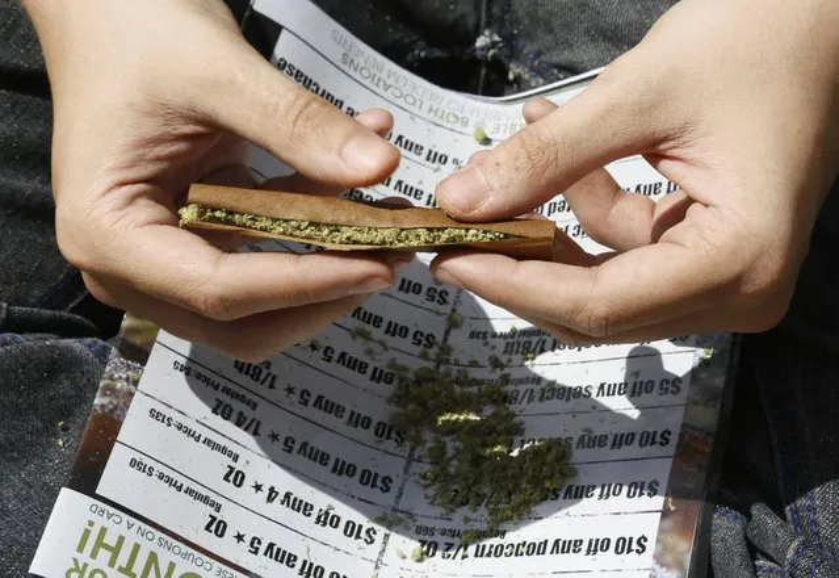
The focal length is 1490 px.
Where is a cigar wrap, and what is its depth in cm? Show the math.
Pixel: (357, 223)
Edges: (181, 208), (552, 242)
Apparent size = √((552 − 181)² + (242 − 208)²) = 373 px
True size ≈ 10.5 cm
Distance from the camera = focal length × true size ÷ apparent size = 1490 × 10.5 ÷ 373 = 41.9 cm
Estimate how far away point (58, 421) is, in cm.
48.6
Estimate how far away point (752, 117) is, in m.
0.426
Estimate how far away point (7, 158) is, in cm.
52.9
